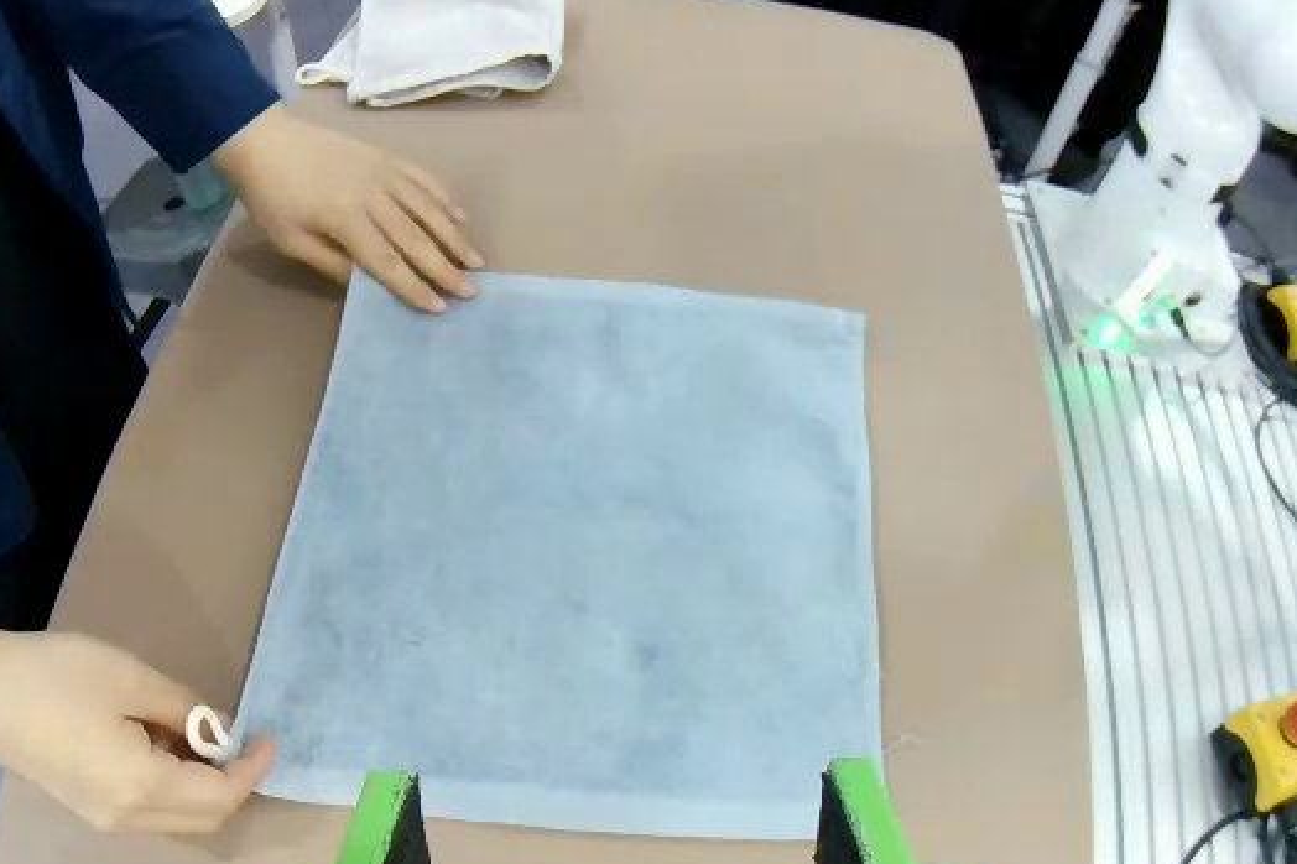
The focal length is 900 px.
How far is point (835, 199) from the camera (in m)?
0.63
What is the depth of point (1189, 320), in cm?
73.1
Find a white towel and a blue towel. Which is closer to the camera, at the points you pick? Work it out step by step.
White towel: at (478, 35), depth ~ 68.0 cm
Blue towel: at (577, 592), depth ~ 47.7 cm
Comparison: 47.7 < 68.0
Answer: blue towel
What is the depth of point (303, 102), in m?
0.67
